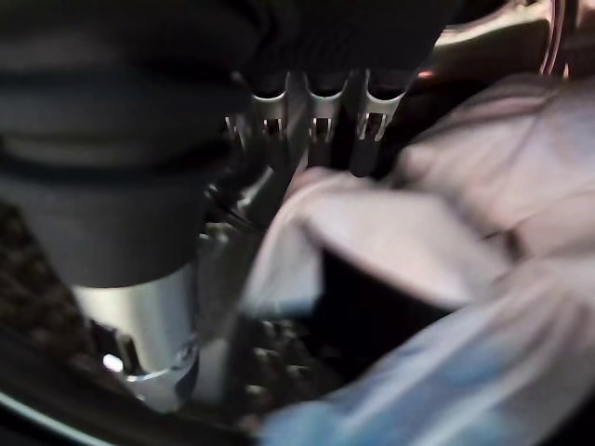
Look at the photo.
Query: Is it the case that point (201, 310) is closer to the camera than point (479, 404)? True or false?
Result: false
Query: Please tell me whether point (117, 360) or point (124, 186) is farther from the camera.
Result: point (117, 360)
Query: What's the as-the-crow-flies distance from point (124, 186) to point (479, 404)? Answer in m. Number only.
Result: 0.153
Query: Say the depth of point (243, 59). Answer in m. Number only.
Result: 0.052
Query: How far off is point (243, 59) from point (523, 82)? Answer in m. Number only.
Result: 0.196
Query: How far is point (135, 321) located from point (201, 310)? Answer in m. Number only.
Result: 0.116
